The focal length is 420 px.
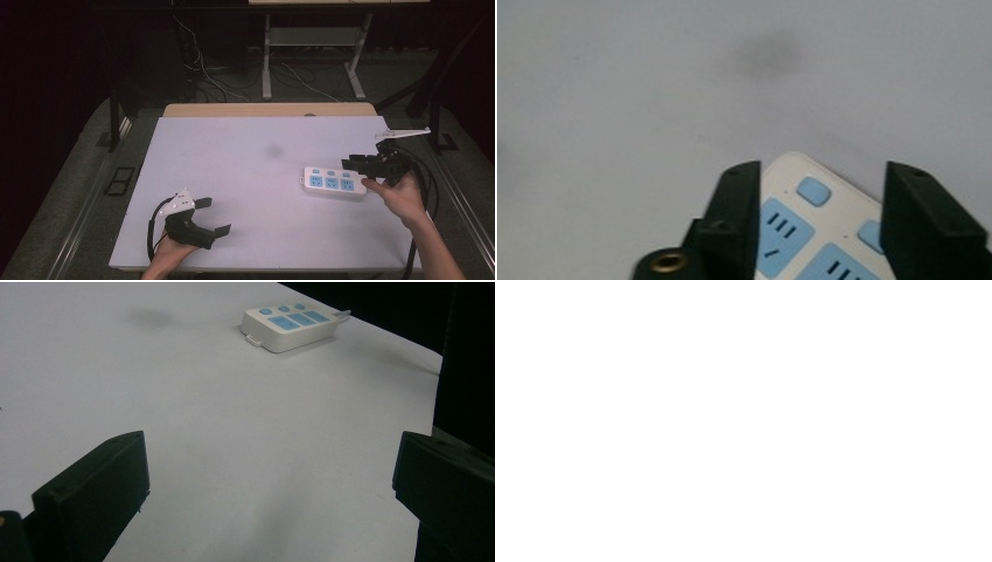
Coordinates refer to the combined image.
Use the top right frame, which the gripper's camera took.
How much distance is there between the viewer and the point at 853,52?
0.31 meters

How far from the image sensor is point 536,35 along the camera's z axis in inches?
18.10

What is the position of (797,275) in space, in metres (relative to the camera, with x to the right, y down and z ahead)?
(0.026, 0.066, 0.197)

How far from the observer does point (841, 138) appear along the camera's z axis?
268 millimetres

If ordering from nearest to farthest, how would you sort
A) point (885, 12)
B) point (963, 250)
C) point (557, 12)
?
point (963, 250)
point (885, 12)
point (557, 12)

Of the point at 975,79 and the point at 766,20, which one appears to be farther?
the point at 766,20

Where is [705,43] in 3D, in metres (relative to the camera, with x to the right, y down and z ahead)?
(-0.032, -0.083, 0.367)

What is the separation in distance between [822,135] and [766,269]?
10.5 cm

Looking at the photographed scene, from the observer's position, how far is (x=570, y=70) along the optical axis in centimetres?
40.5

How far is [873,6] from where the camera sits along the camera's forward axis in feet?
1.07

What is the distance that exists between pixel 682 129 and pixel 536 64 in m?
0.20

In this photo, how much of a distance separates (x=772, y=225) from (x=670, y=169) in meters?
0.11

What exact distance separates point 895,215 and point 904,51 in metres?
0.23

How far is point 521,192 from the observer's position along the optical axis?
332mm

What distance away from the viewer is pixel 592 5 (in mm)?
461

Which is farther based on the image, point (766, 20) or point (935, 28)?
point (766, 20)

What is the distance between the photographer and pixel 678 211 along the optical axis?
0.904 feet
